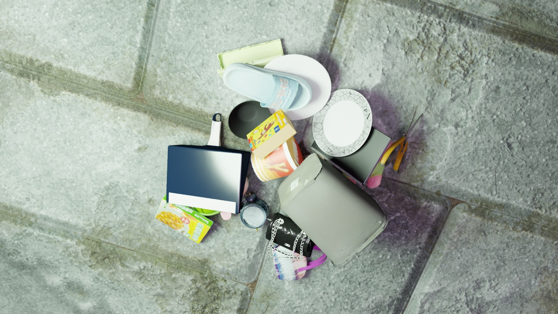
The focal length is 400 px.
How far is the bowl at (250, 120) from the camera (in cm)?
115.4
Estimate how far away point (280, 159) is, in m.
1.10
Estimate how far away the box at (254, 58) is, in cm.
111.3
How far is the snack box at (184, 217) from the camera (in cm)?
124.9
